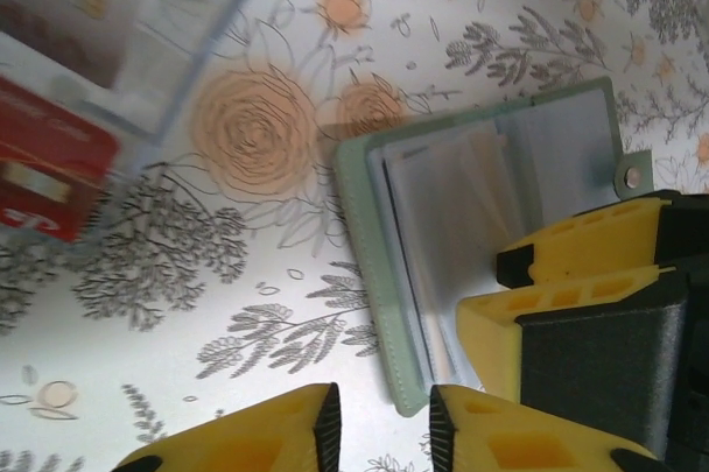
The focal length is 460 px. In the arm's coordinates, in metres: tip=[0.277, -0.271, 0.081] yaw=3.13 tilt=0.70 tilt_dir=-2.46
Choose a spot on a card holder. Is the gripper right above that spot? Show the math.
Card holder: pixel (385, 296)
Going straight down, the gripper lands at: (277, 339)
Offset right in the picture ≈ 0.036 m
Offset up in the picture ≈ 0.011 m
Picture right, in the arm's axes = (cos(yaw), sin(yaw)) = (cos(3.13), sin(3.13)) = (-1.000, 0.012)
Picture up, in the arm's axes = (-sin(yaw), cos(yaw)) = (-0.012, -1.000)
Move = offset right × picture right + offset up × picture up = 0.036 × (-1.000, 0.012) + 0.011 × (-0.012, -1.000) = (-0.036, -0.011) m
Goal = tip + move = (0.277, -0.271) + (-0.036, -0.011) = (0.241, -0.282) m
Length of the move = √((-0.036)² + (-0.011)²) = 0.038 m
Lined up (within 0.02 m)? 0.038 ≥ 0.02, so no
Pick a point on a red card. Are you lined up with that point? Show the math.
Red card: pixel (53, 174)
Going straight down, the gripper lands at: (277, 339)
Offset right in the picture ≈ -0.058 m
Offset up in the picture ≈ 0.048 m
Picture right, in the arm's axes = (cos(yaw), sin(yaw)) = (cos(3.13), sin(3.13)) = (-1.000, 0.012)
Picture up, in the arm's axes = (-sin(yaw), cos(yaw)) = (-0.012, -1.000)
Move = offset right × picture right + offset up × picture up = -0.058 × (-1.000, 0.012) + 0.048 × (-0.012, -1.000) = (0.057, -0.049) m
Goal = tip + move = (0.277, -0.271) + (0.057, -0.049) = (0.334, -0.320) m
Length of the move = √(0.057² + (-0.049)²) = 0.075 m
Lined up (within 0.02 m)? 0.075 ≥ 0.02, so no
